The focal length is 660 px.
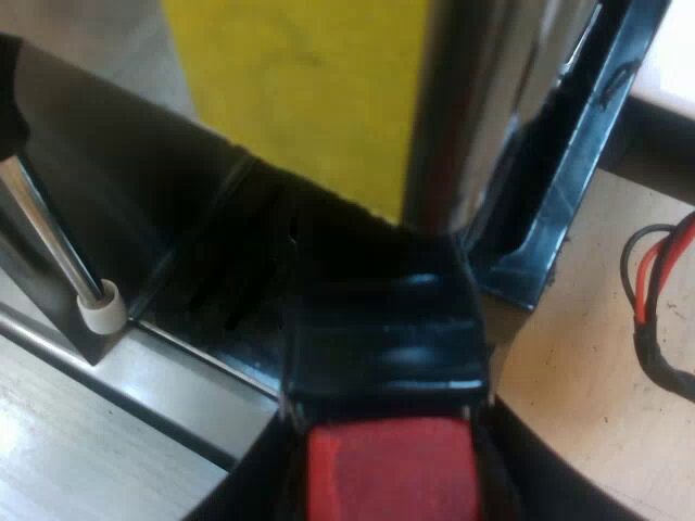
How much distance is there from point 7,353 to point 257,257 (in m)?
0.10

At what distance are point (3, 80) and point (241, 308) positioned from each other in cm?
12.9

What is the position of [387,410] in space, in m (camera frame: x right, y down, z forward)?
(0.004, 0.017, 0.084)

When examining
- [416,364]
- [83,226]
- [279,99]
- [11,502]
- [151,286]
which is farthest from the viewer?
[151,286]

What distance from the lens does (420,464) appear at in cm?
8.2

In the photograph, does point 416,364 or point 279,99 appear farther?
point 416,364

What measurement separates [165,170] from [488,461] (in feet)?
0.56

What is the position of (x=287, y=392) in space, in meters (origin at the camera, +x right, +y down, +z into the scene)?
(-0.009, 0.015, 0.085)

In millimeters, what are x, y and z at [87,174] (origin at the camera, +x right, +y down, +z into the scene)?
(-75, -29, 185)

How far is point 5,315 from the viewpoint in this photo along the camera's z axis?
0.25 m

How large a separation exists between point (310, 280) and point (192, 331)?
6.42 inches

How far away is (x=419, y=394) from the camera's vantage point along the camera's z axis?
8.3cm

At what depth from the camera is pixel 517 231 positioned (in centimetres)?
12.8

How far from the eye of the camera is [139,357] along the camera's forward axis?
0.24 meters

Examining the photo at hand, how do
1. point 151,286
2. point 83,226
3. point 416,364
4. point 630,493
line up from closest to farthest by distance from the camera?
point 416,364, point 83,226, point 151,286, point 630,493

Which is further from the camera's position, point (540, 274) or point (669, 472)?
point (669, 472)

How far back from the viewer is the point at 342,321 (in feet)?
0.28

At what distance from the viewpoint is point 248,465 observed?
88 millimetres

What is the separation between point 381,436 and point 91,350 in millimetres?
179

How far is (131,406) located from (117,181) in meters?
0.08

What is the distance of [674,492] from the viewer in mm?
279

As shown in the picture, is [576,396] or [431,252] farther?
[576,396]

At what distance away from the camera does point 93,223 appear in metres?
0.20
